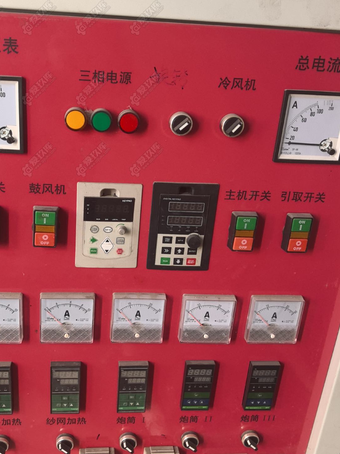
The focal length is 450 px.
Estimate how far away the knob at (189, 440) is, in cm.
79.1
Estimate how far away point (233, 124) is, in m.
0.59
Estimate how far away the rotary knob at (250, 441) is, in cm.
80.8
